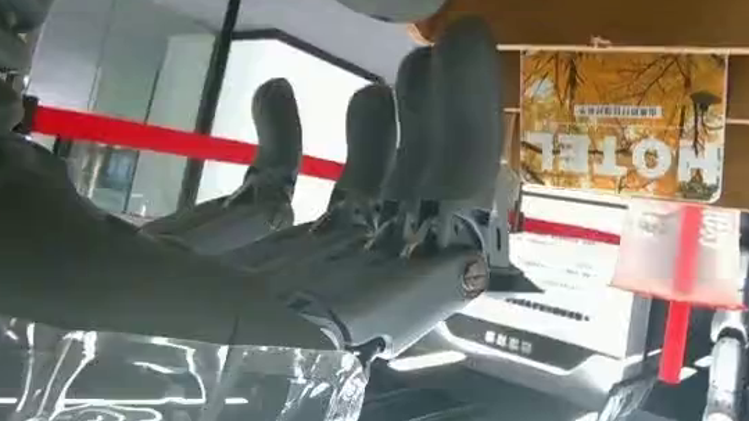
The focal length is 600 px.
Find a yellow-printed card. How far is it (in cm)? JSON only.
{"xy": [620, 108], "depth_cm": 15.7}
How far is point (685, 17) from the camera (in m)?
0.13
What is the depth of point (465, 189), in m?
0.13
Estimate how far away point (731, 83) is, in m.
0.15
